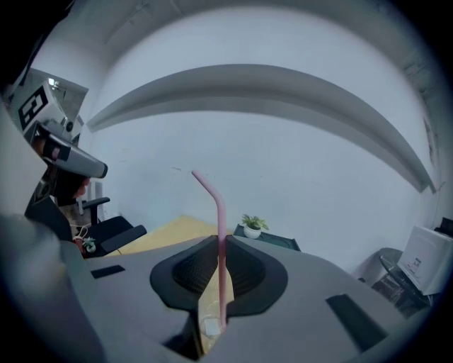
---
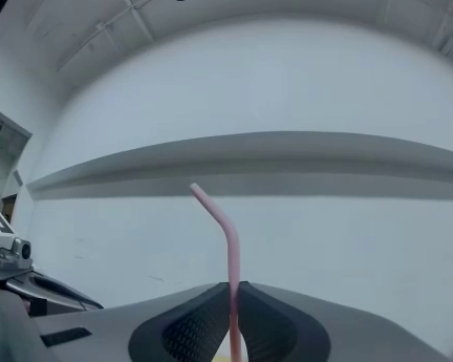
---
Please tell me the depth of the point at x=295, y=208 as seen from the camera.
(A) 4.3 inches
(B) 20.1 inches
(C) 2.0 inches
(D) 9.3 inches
B
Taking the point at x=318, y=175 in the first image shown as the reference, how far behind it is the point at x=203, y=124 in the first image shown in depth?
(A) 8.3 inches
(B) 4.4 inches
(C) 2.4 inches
B
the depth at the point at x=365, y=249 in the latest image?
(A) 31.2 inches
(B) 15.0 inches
B
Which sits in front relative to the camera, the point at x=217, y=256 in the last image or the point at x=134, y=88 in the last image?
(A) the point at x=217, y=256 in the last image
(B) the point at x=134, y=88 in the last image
A
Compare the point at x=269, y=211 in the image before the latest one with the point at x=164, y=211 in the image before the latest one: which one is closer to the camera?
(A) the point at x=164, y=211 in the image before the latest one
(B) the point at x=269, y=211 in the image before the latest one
B
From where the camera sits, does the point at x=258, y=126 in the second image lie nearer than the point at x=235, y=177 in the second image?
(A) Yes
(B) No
A
